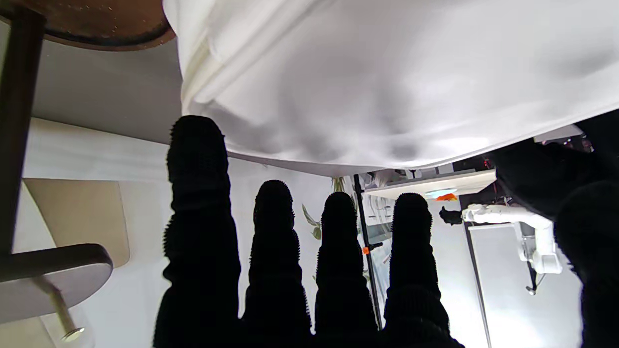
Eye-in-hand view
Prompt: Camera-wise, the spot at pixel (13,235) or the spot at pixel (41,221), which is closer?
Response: spot at pixel (13,235)

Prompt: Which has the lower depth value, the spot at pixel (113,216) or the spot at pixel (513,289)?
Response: spot at pixel (113,216)

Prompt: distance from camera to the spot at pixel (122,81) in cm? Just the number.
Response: 25.9

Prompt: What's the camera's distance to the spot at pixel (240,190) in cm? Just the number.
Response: 58.9

